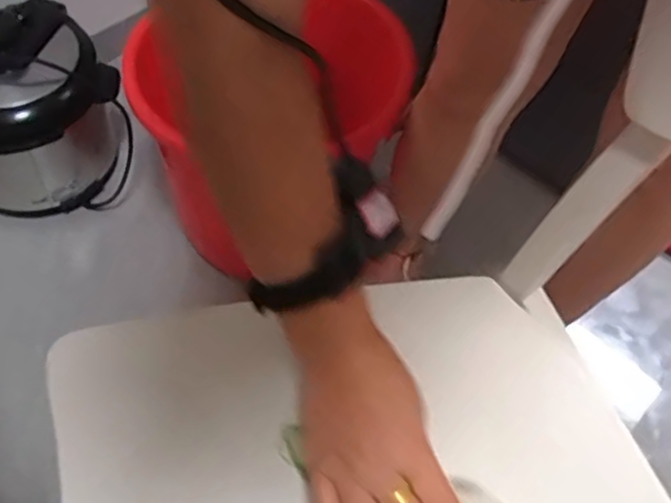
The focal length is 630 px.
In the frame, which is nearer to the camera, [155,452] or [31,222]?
[155,452]

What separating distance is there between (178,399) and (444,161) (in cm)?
36.7

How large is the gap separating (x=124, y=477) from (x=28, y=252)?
697mm

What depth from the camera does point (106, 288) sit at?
979mm

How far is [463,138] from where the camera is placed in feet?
2.105

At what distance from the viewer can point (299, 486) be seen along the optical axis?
0.431 m

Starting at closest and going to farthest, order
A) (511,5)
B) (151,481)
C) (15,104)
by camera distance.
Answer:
(151,481) → (511,5) → (15,104)

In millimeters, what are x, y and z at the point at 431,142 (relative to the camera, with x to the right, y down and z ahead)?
(97, -115, 674)

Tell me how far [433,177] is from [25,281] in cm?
68.3

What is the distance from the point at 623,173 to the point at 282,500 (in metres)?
0.302

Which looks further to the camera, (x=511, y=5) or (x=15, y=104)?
(x=15, y=104)

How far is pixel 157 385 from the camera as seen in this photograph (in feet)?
1.436

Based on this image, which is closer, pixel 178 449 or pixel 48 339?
pixel 178 449

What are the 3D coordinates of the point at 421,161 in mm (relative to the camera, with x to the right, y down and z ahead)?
(88, -97, 685)

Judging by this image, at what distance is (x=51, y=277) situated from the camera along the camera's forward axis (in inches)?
38.48

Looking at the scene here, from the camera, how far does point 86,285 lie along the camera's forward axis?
0.966 meters

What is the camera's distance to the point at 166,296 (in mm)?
930

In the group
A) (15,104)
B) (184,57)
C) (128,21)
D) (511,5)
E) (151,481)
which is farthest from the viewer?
(128,21)

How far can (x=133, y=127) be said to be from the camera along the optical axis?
0.946 meters

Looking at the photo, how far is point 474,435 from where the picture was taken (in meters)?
0.501

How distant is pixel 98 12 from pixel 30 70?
0.282 meters

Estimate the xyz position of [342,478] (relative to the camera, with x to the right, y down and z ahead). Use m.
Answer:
(0.003, 0.137, 0.387)

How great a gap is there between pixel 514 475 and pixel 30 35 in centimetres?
83.2
